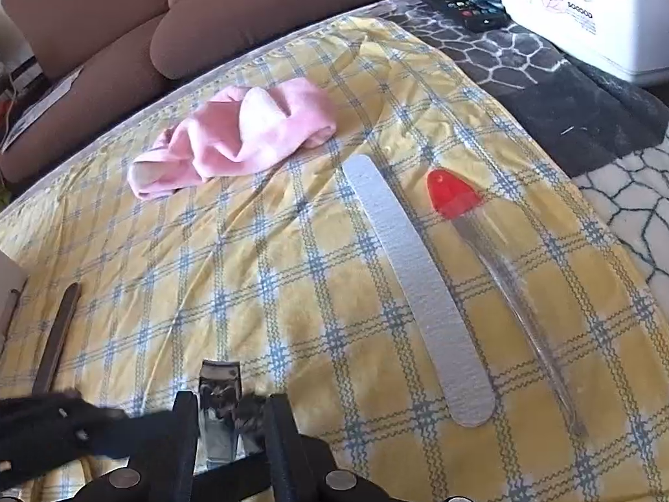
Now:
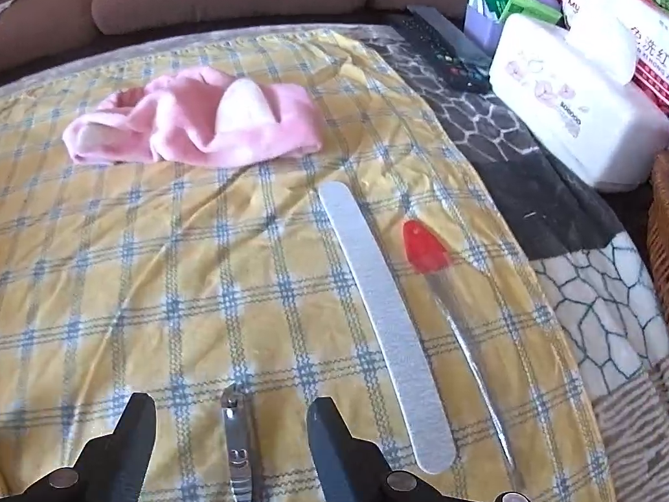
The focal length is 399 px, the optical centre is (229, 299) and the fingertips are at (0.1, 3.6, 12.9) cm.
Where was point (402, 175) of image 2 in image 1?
[421, 130]
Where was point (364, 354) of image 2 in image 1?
[391, 310]
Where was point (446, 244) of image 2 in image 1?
[473, 184]
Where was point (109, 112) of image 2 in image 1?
[155, 149]
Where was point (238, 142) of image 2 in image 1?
[261, 145]
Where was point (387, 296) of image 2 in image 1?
[411, 249]
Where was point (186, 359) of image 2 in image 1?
[230, 344]
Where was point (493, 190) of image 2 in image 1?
[523, 117]
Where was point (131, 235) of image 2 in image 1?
[186, 248]
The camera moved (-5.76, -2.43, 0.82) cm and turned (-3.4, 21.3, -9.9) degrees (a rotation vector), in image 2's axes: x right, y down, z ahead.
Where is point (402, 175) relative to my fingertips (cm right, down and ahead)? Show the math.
Same point in image 1: (421, 130)
Lens distortion: too large to triangulate
Depth by eye ≈ 23.5 cm
Right of the camera ≈ 11.3 cm
Down from the camera ≈ -8.1 cm
Offset = (right, down, depth) − fingertips = (11.3, -8.1, 23.5) − (0.1, 3.6, 12.9) = (11.2, -11.7, 10.6) cm
Would the fingertips close on that exact spot? no
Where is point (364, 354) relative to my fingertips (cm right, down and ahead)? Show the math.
Same point in image 1: (391, 310)
Lens distortion: small
With the camera's turn undone = (391, 310) rotated by (3.4, -21.3, 9.9) degrees = (233, 300)
Shift in x = 233 − 364 = -131 px
Pixels from centre = 233 − 229 = 4 px
Depth = (focal length × move right − pixels from centre × move ahead) ÷ shift = (399 × (-5.76) − 4 × 0.82) ÷ (-131) = (-2298.24 − 3.28) ÷ (-131) = -2301.52 ÷ (-131) = 17.6 cm
Right of the camera ≈ 6.3 cm
Down from the camera ≈ 2.5 cm
Offset = (right, down, depth) − fingertips = (6.3, 2.5, 17.6) − (0.1, 3.6, 12.9) = (6.2, -1.1, 4.7) cm
Would the fingertips close on that exact spot? no
